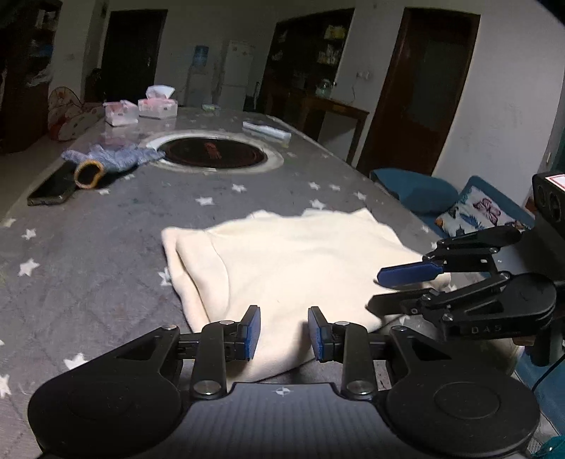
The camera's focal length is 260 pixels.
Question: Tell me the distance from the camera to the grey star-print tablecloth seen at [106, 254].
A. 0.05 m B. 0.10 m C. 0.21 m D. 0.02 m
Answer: C. 0.21 m

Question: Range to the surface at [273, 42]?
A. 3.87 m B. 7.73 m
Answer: A. 3.87 m

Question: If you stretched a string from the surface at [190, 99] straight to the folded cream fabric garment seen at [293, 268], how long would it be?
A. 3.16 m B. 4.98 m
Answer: B. 4.98 m

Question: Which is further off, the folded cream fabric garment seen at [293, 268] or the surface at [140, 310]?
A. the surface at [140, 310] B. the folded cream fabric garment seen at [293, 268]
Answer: B. the folded cream fabric garment seen at [293, 268]

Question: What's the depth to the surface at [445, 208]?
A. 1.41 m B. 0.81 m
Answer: A. 1.41 m

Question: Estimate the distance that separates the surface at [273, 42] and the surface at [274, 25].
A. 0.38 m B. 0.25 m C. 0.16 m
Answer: A. 0.38 m

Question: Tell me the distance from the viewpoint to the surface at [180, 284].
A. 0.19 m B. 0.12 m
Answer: A. 0.19 m

